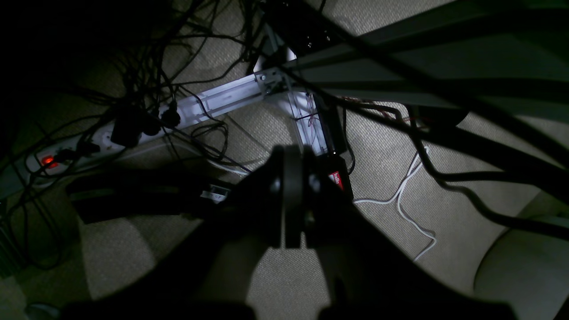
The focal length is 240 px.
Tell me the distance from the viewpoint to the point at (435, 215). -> Maybe 0.830 metres.
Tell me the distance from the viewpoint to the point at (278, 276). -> Maybe 0.738 metres.
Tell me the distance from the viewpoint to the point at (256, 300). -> Maybe 0.752 metres.
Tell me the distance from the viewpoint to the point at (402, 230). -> Maybe 0.824 metres.
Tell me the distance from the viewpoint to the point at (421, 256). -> Maybe 0.889 metres.
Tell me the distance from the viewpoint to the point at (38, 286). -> Maybe 0.581 metres.
